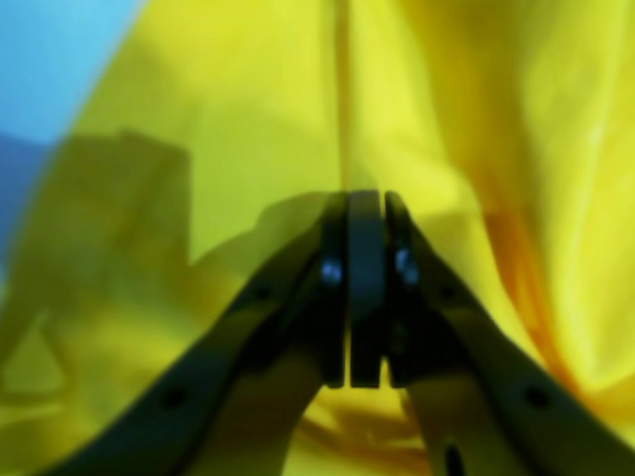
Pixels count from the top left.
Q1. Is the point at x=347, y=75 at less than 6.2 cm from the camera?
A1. No

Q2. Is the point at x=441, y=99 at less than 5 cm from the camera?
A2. No

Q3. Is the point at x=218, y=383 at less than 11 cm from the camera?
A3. Yes

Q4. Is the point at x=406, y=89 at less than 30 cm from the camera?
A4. Yes

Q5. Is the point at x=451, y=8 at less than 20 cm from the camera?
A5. Yes

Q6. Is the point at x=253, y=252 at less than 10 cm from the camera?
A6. No

